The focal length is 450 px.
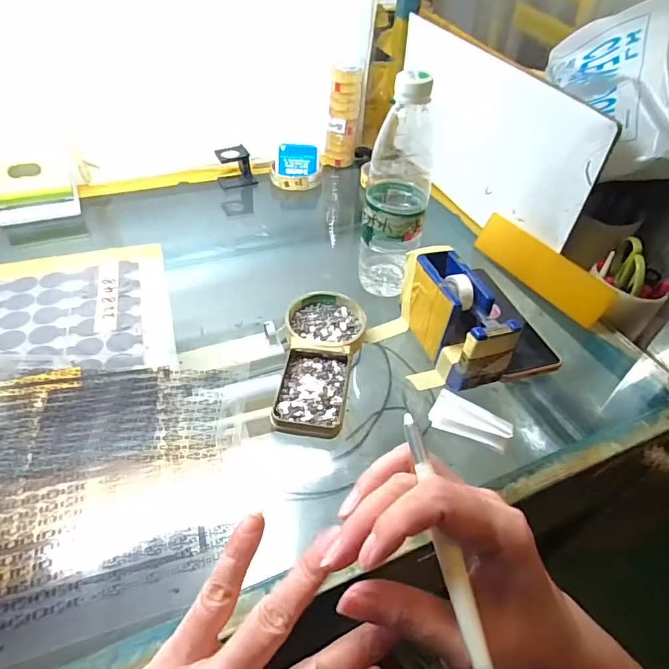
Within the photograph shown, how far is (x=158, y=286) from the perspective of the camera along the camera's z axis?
520 millimetres

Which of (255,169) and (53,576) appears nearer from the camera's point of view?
(53,576)

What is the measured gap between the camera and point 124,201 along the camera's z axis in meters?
0.724

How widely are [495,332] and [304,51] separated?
1.965 ft

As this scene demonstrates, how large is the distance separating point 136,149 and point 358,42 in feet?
1.280

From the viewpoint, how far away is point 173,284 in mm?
763

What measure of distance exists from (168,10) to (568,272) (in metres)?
0.685

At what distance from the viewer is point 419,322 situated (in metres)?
0.468

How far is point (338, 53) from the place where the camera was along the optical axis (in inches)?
28.59

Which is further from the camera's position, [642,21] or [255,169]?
[255,169]

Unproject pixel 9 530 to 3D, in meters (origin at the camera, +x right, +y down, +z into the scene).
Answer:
(-0.227, 0.137, 0.317)

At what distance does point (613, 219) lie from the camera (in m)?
0.579

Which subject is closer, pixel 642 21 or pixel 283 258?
pixel 642 21

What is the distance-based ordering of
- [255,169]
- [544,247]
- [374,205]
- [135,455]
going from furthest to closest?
1. [255,169]
2. [544,247]
3. [374,205]
4. [135,455]

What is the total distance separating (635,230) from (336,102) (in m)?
0.473

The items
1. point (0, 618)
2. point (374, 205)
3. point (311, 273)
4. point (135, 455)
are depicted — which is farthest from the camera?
point (311, 273)

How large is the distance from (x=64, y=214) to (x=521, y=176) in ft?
2.031

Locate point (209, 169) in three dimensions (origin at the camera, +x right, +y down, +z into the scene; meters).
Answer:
(-0.202, -0.268, 0.737)

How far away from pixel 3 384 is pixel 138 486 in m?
0.178

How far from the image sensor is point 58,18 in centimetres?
63.6

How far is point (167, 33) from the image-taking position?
0.688m

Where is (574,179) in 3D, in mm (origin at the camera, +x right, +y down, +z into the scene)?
(264, -170, 499)

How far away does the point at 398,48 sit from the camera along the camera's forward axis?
0.744 m
